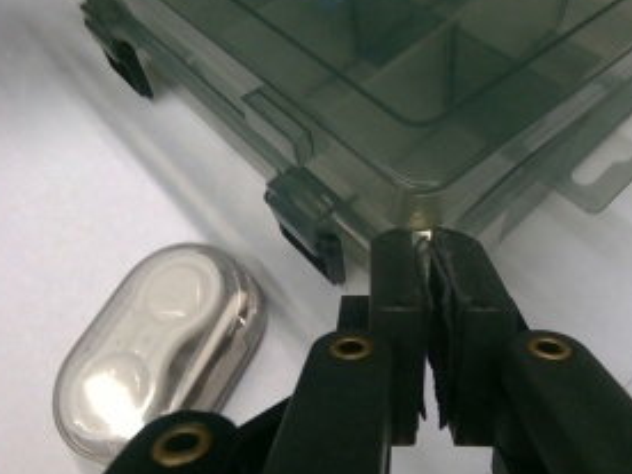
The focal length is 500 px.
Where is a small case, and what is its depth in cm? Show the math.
Location: (161, 346)
Edges: (87, 457), (235, 260)
Size in the image = √((235 − 87)² + (457 − 260)²) = 246 px
True size ≈ 6.2 cm
Distance from the camera = focal length × true size ÷ size in the image = 500 × 6.2 ÷ 246 = 12.6 cm
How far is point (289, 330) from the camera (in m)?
0.150
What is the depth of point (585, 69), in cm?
10.2
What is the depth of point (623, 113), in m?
0.130
